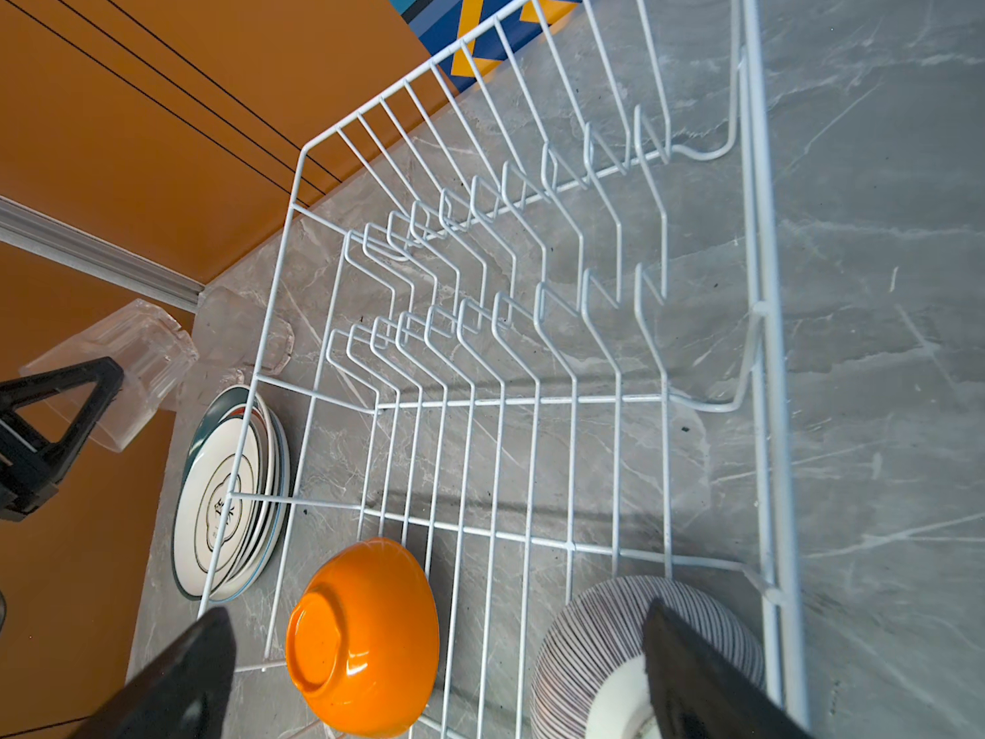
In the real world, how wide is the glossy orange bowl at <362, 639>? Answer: Looks like 4.0 in.
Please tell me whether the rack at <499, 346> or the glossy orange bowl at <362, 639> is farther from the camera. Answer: Farther: the rack
